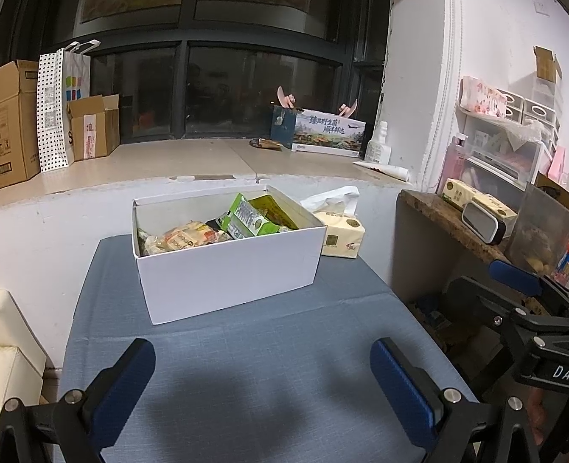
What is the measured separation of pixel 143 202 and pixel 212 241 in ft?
0.546

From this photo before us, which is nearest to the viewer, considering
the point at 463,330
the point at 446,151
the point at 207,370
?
the point at 207,370

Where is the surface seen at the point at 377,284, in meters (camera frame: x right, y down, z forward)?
(0.190, 0.103, 0.499)

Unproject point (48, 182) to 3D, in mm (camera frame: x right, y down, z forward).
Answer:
(-614, -159, 468)

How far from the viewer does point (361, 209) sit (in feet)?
2.470

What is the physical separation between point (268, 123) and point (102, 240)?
83.6 centimetres

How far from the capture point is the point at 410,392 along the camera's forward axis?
7.1cm

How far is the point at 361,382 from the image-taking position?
295 millimetres

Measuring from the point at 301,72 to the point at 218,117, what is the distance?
421 mm

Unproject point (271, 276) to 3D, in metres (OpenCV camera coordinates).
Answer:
(-0.020, 0.069, 0.400)

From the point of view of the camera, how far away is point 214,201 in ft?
1.668

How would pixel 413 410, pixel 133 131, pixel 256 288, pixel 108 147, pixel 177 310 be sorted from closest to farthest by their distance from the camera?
pixel 413 410 < pixel 177 310 < pixel 256 288 < pixel 108 147 < pixel 133 131

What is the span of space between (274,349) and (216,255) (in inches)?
5.88

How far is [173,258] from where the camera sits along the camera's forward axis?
29.6 centimetres

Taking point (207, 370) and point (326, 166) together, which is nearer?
point (207, 370)

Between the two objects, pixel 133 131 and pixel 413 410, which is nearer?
pixel 413 410

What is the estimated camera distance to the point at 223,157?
0.708m

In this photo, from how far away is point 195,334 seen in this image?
1.071ft

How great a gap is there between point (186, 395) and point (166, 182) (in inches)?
16.90

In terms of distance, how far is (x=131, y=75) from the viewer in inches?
30.31

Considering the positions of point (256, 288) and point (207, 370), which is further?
point (256, 288)

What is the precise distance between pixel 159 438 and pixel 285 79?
1.211 metres

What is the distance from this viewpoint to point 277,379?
11.32 inches
